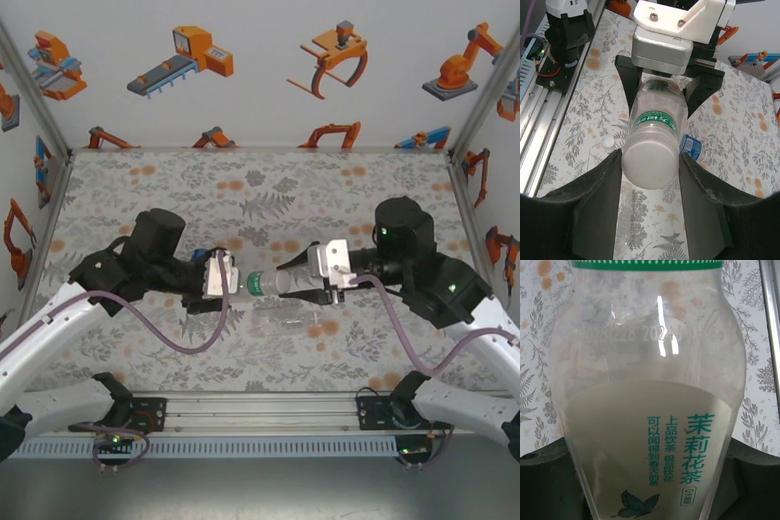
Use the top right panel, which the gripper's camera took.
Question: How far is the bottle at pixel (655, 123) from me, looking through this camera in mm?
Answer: 160 millimeters.

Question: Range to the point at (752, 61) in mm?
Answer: 874 millimeters.

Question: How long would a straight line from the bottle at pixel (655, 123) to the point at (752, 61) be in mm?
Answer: 875 millimeters.

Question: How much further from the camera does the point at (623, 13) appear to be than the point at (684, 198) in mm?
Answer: 629 millimeters.

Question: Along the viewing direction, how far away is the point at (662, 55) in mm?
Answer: 148 millimeters.

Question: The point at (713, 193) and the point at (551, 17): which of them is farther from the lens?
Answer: The point at (551, 17).

